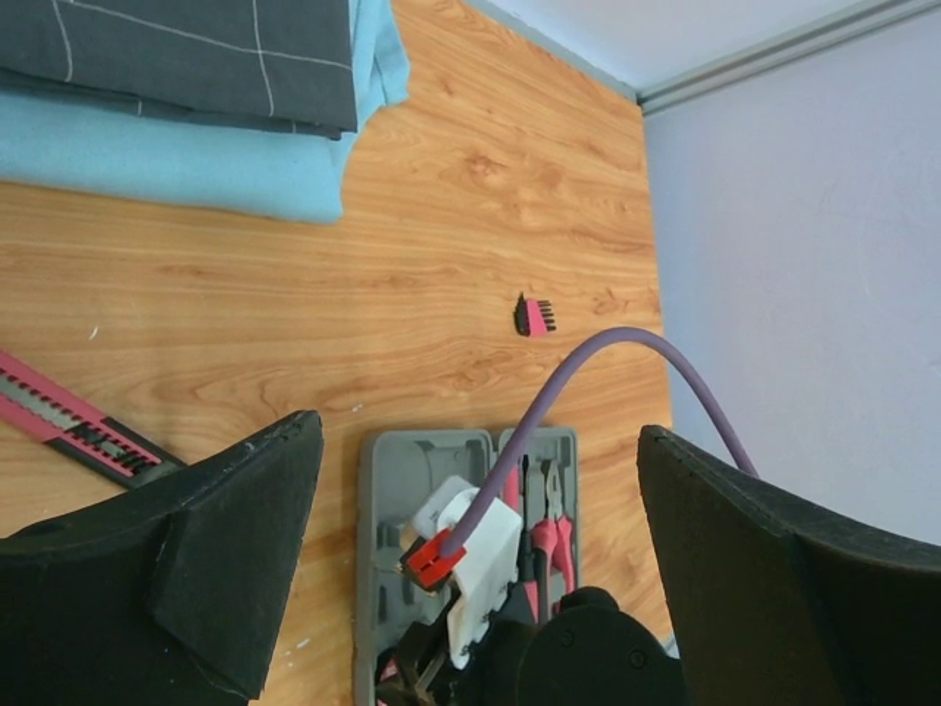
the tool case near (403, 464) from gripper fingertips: 11.1 in
